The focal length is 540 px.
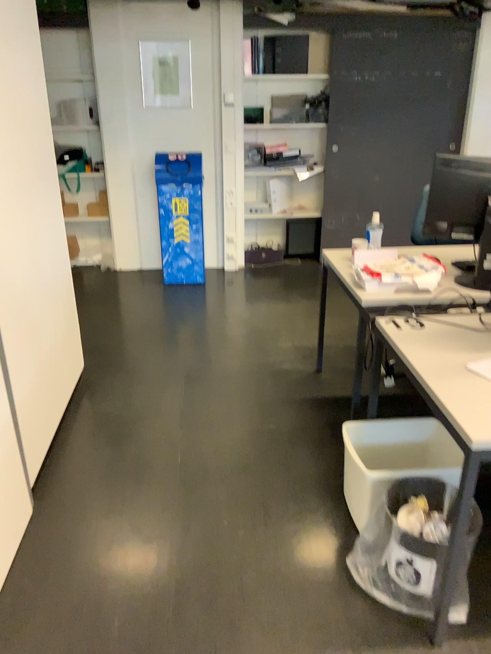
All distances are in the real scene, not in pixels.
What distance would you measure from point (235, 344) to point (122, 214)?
6.77ft

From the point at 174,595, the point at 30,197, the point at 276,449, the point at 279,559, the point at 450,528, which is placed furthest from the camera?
the point at 276,449

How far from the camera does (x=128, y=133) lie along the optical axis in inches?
185

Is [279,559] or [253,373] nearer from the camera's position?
[279,559]

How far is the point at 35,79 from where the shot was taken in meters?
2.41

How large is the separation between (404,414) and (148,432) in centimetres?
134

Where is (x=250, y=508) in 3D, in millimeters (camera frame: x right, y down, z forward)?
(24, 747, 2154)

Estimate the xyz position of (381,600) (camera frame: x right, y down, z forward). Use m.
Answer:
(0.44, 0.90, 1.75)

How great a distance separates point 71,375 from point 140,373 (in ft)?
1.59

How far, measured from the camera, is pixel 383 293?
2.29 meters

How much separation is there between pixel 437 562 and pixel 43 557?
4.36 ft

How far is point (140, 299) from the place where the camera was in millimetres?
4449

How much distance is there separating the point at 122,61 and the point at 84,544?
12.7 ft

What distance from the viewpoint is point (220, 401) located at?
2.93 m

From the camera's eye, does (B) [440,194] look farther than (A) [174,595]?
Yes

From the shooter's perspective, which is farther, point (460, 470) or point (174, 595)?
point (174, 595)

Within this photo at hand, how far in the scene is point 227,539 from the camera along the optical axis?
6.60 feet

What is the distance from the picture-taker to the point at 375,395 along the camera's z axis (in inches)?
110

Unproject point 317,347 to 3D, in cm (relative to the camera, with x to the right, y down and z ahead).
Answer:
(42, 16, 316)

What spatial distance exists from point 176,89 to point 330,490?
11.9ft

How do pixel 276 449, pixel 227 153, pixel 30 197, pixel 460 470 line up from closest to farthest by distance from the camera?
pixel 460 470
pixel 30 197
pixel 276 449
pixel 227 153

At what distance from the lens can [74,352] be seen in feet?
9.50

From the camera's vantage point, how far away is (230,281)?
486 cm
